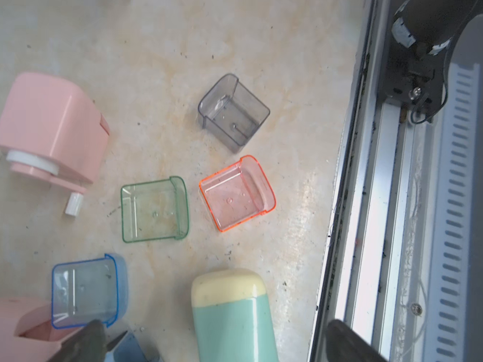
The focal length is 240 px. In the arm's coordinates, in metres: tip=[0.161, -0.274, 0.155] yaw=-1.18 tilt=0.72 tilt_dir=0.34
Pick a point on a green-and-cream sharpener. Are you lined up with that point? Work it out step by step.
Green-and-cream sharpener: at (231, 335)
Going straight down, the gripper lands at: (204, 298)
Gap right in the image ≈ 0.018 m
Gap up in the image ≈ -0.022 m
Image right, in the arm's axes = (cos(yaw), sin(yaw)) = (cos(-1.18), sin(-1.18)) = (0.381, -0.925)
Image up, in the arm's axes = (-sin(yaw), cos(yaw)) = (0.925, 0.381)
Move = gap right × image right + gap up × image up = 0.018 × (0.381, -0.925) + (-0.022) × (0.925, 0.381) = (-0.013, -0.025) m
Target = tip + move = (0.161, -0.274) + (-0.013, -0.025) = (0.148, -0.299) m
Distance to move = √((-0.013)² + (-0.025)²) = 0.028 m
Lined up (within 0.02 m)? 0.028 ≥ 0.02, so no
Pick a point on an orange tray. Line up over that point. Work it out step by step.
Orange tray: at (235, 192)
Going straight down, the gripper lands at: (204, 298)
Gap right in the image ≈ 0.035 m
Gap up in the image ≈ 0.085 m
Image right, in the arm's axes = (cos(yaw), sin(yaw)) = (cos(-1.18), sin(-1.18)) = (0.381, -0.925)
Image up, in the arm's axes = (-sin(yaw), cos(yaw)) = (0.925, 0.381)
Move = gap right × image right + gap up × image up = 0.035 × (0.381, -0.925) + 0.085 × (0.925, 0.381) = (0.092, 0.000) m
Target = tip + move = (0.161, -0.274) + (0.092, 0.000) = (0.253, -0.274) m
Distance to move = √(0.092² + 0.000²) = 0.092 m
Lined up before moving (within 0.02 m)? 0.092 ≥ 0.02, so no
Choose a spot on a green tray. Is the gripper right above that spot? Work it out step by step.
Green tray: at (153, 209)
Going straight down, the gripper lands at: (204, 298)
Gap right in the image ≈ -0.049 m
Gap up in the image ≈ 0.068 m
Image right, in the arm's axes = (cos(yaw), sin(yaw)) = (cos(-1.18), sin(-1.18)) = (0.381, -0.925)
Image up, in the arm's axes = (-sin(yaw), cos(yaw)) = (0.925, 0.381)
Move = gap right × image right + gap up × image up = -0.049 × (0.381, -0.925) + 0.068 × (0.925, 0.381) = (0.044, 0.071) m
Target = tip + move = (0.161, -0.274) + (0.044, 0.071) = (0.205, -0.203) m
Distance to move = √(0.044² + 0.071²) = 0.084 m
Lined up (within 0.02 m)? 0.084 ≥ 0.02, so no
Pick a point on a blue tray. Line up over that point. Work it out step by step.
Blue tray: at (85, 290)
Going straight down, the gripper lands at: (204, 298)
Gap right in the image ≈ -0.108 m
Gap up in the image ≈ -0.003 m
Image right, in the arm's axes = (cos(yaw), sin(yaw)) = (cos(-1.18), sin(-1.18)) = (0.381, -0.925)
Image up, in the arm's axes = (-sin(yaw), cos(yaw)) = (0.925, 0.381)
Move = gap right × image right + gap up × image up = -0.108 × (0.381, -0.925) + (-0.003) × (0.925, 0.381) = (-0.044, 0.099) m
Target = tip + move = (0.161, -0.274) + (-0.044, 0.099) = (0.117, -0.175) m
Distance to move = √((-0.044)² + 0.099²) = 0.108 m
Lined up before moving (within 0.02 m)? 0.108 ≥ 0.02, so no
